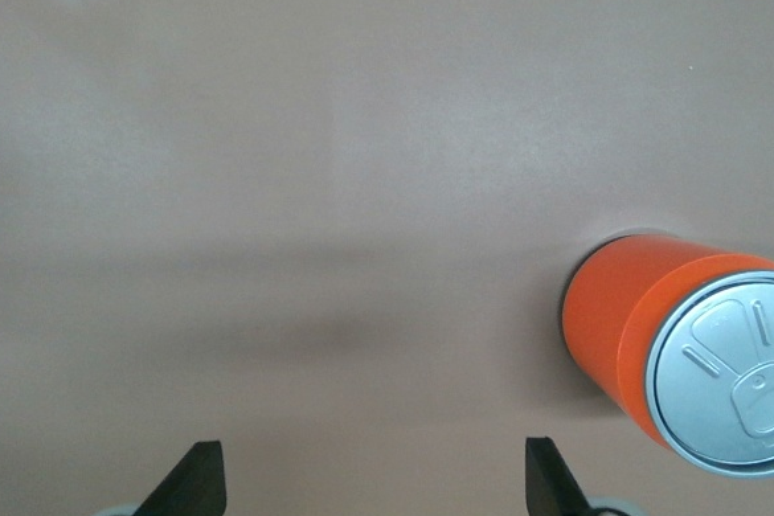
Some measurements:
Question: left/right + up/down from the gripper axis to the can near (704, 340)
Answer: 23.4 cm to the right, then 2.6 cm down.

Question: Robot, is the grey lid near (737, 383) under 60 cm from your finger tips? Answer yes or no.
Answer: Yes.

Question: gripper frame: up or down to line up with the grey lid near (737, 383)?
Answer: Down.

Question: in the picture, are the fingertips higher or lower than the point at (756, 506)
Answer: Higher.

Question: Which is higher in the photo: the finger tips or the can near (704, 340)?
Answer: The can near (704, 340).

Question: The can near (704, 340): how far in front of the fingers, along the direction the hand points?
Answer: 21.3 cm.

